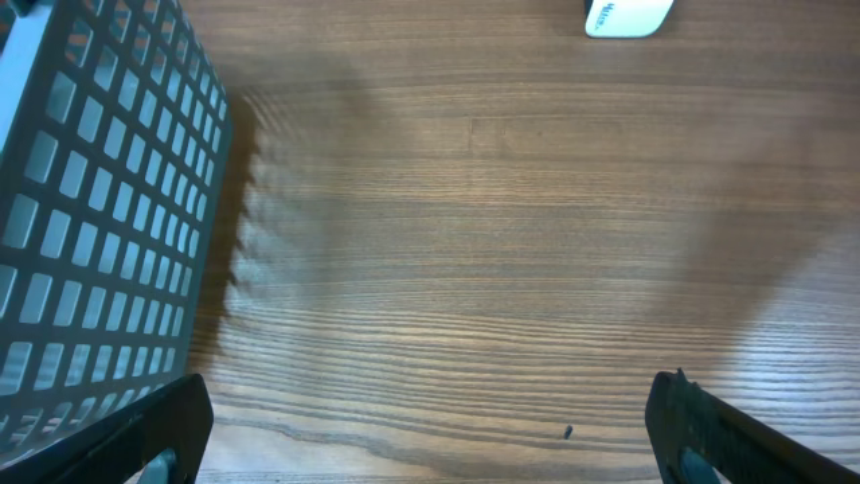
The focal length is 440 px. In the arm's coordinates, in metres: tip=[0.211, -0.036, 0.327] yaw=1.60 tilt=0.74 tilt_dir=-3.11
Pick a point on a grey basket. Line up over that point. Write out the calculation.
Grey basket: pixel (117, 129)
Spot straight below the gripper: (432, 376)
Gap right in the image ≈ -0.207 m
Gap up in the image ≈ 0.155 m
Image right, in the arm's axes = (cos(yaw), sin(yaw)) = (cos(1.60), sin(1.60)) = (-0.029, 1.000)
Image up, in the arm's axes = (-sin(yaw), cos(yaw)) = (-1.000, -0.029)
Move = gap right * image right + gap up * image up = -0.207 * (-0.029, 1.000) + 0.155 * (-1.000, -0.029) = (-0.149, -0.211) m
New position = tip + move = (0.211, -0.036) + (-0.149, -0.211) = (0.062, -0.247) m
Length of the move = sqrt((-0.149)^2 + (-0.211)^2) = 0.258 m
Lined up before moving (within 0.02 m)? 0.258 >= 0.02, so no
